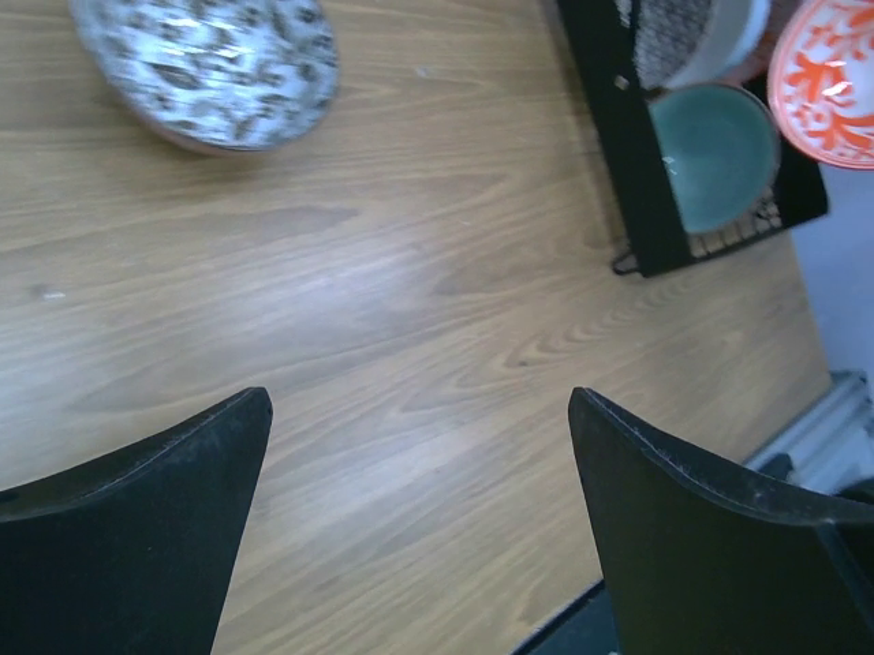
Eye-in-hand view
> Euclidean distance, fingertips → the red-orange floral bowl seen at 821,78? Use centimetres. Number only.
34.7
> Euclidean distance, fingertips → the dish rack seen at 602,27? Use centimetres. Number only.
39.1
> Euclidean distance, fingertips → the mint green bowl seen at 714,128? Use centimetres. Number only.
41.2
